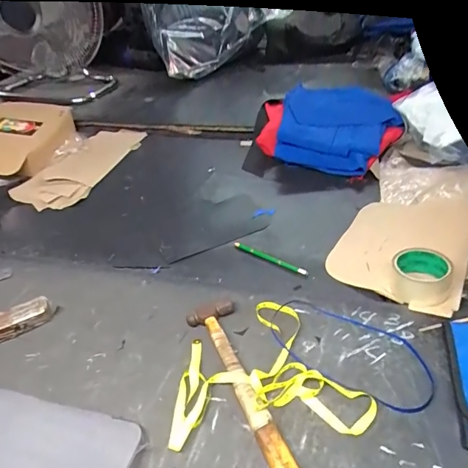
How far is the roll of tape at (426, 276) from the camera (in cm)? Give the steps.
Opposite edges: (393, 278), (452, 278)
Physical size ≈ 9.5 cm
Apparent size = 452 − 393 = 59 px
Focal length ≈ 410 px
Distance = focal length × physical size ÷ apparent size = 410 × 9.5 ÷ 59 = 66.0 cm
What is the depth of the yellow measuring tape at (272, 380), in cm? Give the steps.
Opposite edges: (171, 422), (377, 405)
Physical size ≈ 28.7 cm
Apparent size = √((377 − 171)² + (422 − 405)²) = 207 px
Distance = focal length × physical size ÷ apparent size = 410 × 28.7 ÷ 207 = 56.8 cm
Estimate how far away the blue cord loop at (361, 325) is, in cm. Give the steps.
Opposite edges: (276, 311), (434, 392)
Physical size ≈ 25.3 cm
Apparent size = √((434 − 276)² + (392 − 311)²) = 178 px
Distance = focal length × physical size ÷ apparent size = 410 × 25.3 ÷ 178 = 58.3 cm
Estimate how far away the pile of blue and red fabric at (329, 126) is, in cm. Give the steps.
Opposite edges: (264, 103), (400, 138)
Physical size ≈ 38.3 cm
Apparent size = √((400 − 264)² + (138 − 103)²) = 140 px
Distance = focal length × physical size ÷ apparent size = 410 × 38.3 ÷ 140 = 112.2 cm
